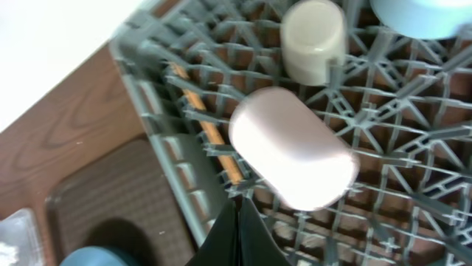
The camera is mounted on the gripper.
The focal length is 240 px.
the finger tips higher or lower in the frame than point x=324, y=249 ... Higher.
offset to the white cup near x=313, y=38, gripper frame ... Right by 7 cm; up by 6 cm; forward by 17 cm.
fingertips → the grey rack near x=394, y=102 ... 27 cm.
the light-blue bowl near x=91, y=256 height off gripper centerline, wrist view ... Down by 27 cm.
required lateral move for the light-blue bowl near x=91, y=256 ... Left.
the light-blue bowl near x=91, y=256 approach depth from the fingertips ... 19 cm.
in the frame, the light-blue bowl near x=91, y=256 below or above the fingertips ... Below.
